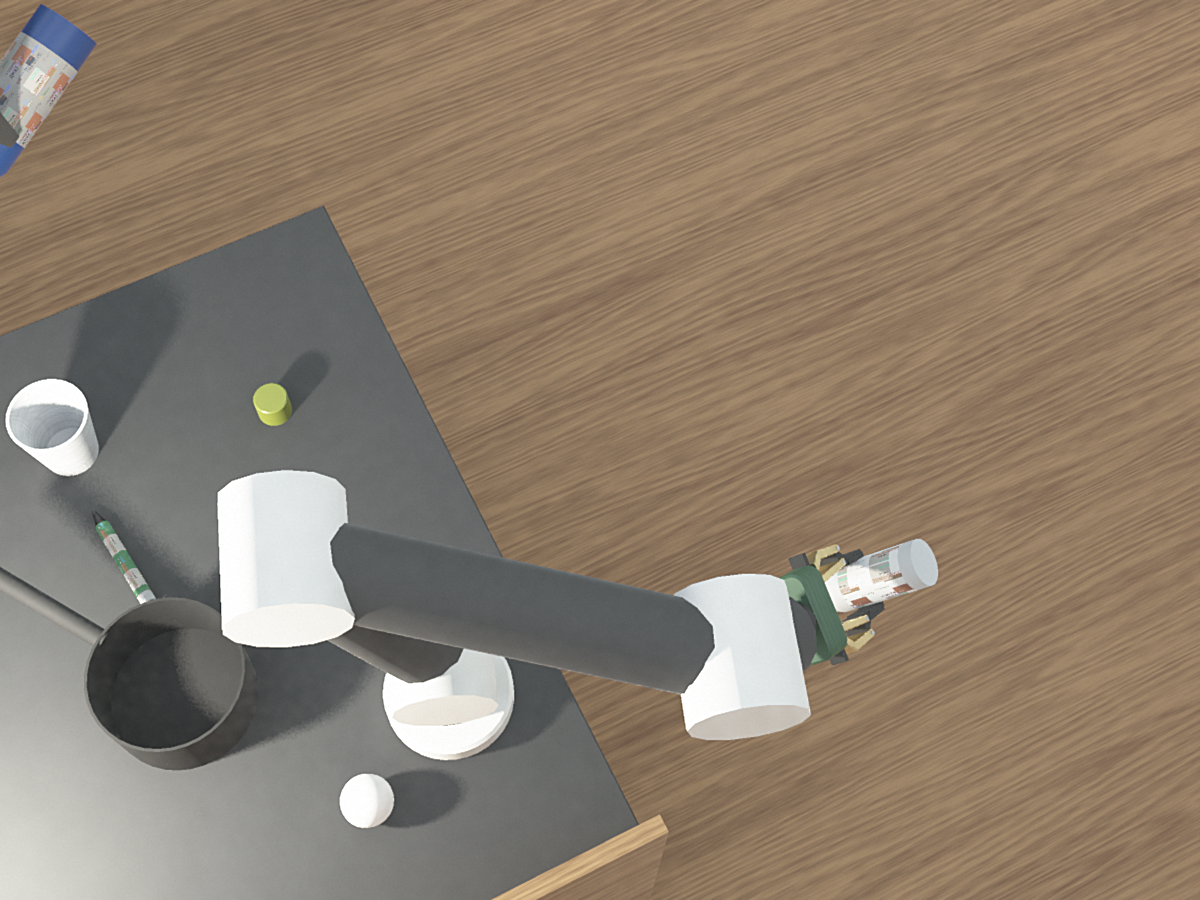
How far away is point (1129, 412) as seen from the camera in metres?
2.757

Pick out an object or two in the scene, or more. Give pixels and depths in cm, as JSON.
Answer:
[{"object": "bottle", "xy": [883, 576], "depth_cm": 158.2}, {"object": "marker", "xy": [122, 559], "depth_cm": 185.1}]

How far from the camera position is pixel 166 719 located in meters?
1.788

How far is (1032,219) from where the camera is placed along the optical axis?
2.914m

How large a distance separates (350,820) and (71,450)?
1.751 feet

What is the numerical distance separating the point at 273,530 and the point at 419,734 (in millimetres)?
502

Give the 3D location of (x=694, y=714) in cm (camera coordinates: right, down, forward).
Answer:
(8.1, 22.6, 138.1)

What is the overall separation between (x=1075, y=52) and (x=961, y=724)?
1348 mm

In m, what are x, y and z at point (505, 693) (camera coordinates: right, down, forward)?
(-0.104, 0.268, 1.775)

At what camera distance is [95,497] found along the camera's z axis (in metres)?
1.901

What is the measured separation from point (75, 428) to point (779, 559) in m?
1.178

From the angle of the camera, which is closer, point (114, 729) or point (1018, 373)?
point (114, 729)

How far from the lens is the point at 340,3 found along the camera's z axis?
3091 mm

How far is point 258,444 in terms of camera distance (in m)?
1.932

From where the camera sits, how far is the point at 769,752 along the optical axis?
2505mm

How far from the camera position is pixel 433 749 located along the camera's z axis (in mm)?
1749

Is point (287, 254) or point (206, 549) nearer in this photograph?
point (206, 549)

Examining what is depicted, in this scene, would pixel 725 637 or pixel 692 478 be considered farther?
pixel 692 478
